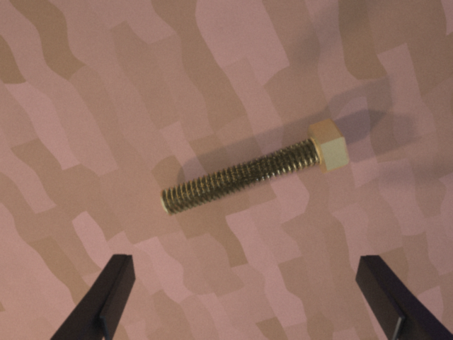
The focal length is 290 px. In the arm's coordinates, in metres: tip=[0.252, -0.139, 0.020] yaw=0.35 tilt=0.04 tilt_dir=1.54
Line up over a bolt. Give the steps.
Bolt: at (291, 158)
Where the gripper would land: (236, 190)
Gap right in the picture ≈ 0.034 m
Gap up in the picture ≈ 0.034 m
Picture right, in the arm's axes = (cos(yaw), sin(yaw)) = (cos(0.35), sin(0.35)) = (0.939, 0.343)
Picture up, in the arm's axes = (-sin(yaw), cos(yaw)) = (-0.343, 0.939)
Move = gap right · picture right + gap up · picture up = 0.034 · (0.939, 0.343) + 0.034 · (-0.343, 0.939) = (0.020, 0.044) m
Target = tip + move = (0.252, -0.139) + (0.020, 0.044) = (0.272, -0.095) m
Distance to move = √(0.020² + 0.044²) = 0.048 m
Lined up to begin with (within 0.02 m)? 0.048 ≥ 0.02, so no
